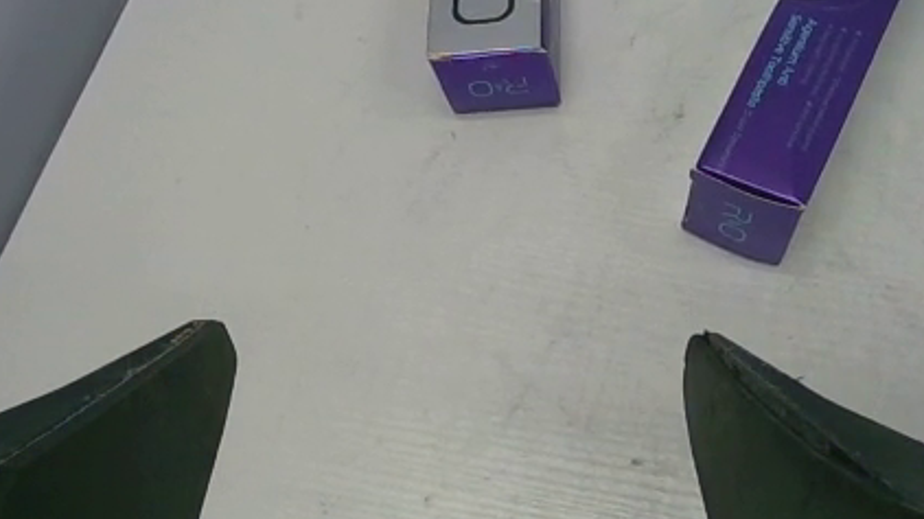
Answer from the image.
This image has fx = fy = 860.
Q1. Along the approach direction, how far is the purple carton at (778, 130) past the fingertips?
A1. 0.136 m

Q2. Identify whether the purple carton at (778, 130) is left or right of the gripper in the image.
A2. Right

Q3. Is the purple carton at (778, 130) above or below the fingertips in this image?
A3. Above

